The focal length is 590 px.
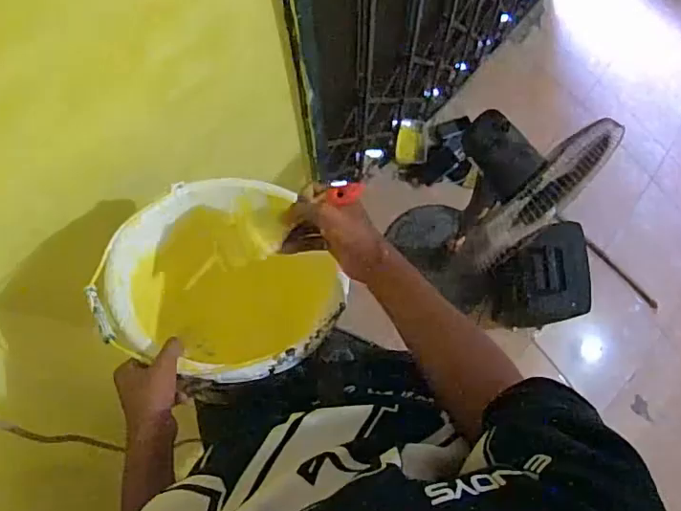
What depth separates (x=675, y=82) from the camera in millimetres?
2072

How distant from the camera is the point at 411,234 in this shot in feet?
6.030

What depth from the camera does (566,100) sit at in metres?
2.044

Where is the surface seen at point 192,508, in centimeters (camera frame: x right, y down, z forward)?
(-8.9, 17.2, 36.2)

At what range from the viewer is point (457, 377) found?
527 mm

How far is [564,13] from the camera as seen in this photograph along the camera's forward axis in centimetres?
215.9

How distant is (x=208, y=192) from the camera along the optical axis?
0.746 m

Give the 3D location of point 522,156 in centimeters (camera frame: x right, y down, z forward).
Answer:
(32.6, -16.0, 98.6)

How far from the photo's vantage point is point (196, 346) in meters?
0.819

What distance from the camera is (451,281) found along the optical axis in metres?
1.823

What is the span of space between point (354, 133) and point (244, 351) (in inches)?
34.13

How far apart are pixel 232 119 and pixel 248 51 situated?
0.544 ft

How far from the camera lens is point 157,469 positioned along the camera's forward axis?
1.706ft

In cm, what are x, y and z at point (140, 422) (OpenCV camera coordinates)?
(-17.9, 15.9, 51.2)
